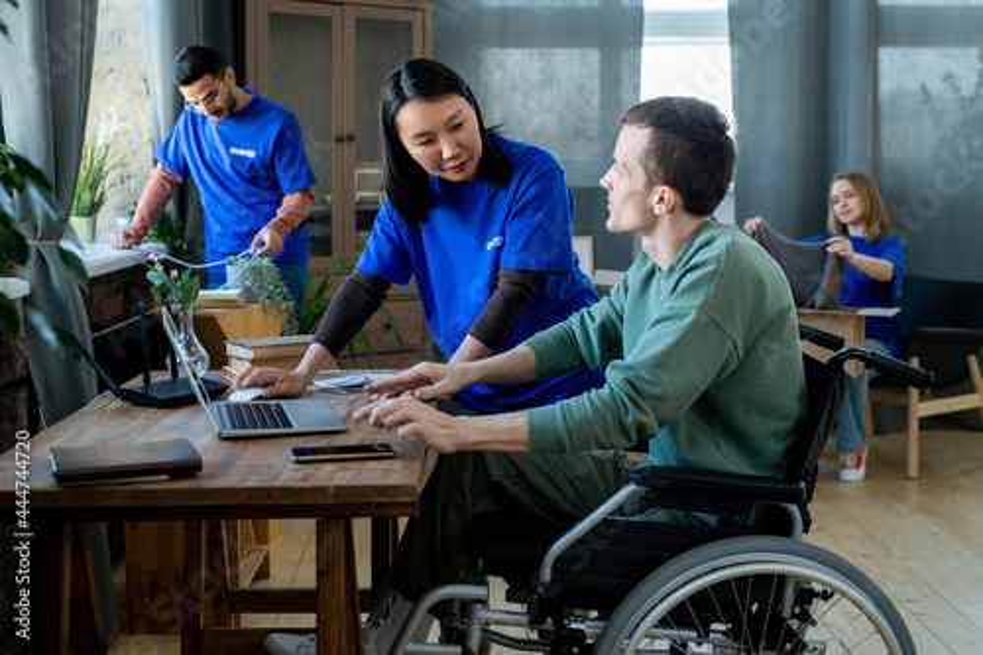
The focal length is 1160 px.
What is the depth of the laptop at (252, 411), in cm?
200.9
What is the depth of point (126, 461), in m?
1.624
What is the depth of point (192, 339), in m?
2.307
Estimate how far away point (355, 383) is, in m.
2.359
